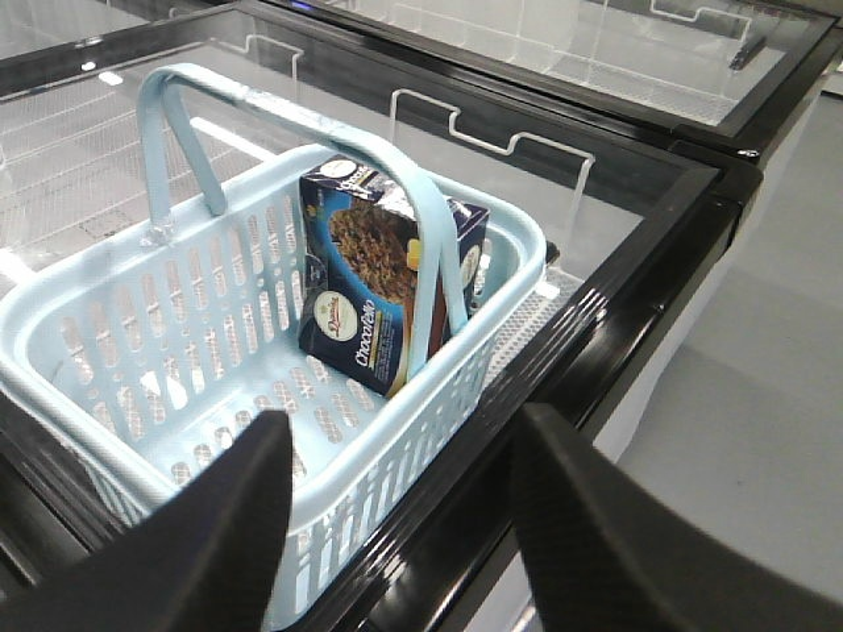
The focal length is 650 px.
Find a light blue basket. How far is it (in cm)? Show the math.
Position in the image: (145, 348)
Edge pixels: (115, 236), (440, 448)
Span in the image = sqrt((440 - 115)^2 + (448 - 236)^2) = 388 px
Physical span ≈ 23.8 cm
Distance from the camera = focal length * physical span / span in the image = 650 * 23.8 / 388 = 39.9 cm
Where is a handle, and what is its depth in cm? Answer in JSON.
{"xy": [160, 98], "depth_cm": 34.7}
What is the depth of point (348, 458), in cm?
27.2
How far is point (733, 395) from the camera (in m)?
1.631
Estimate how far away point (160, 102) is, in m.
0.350
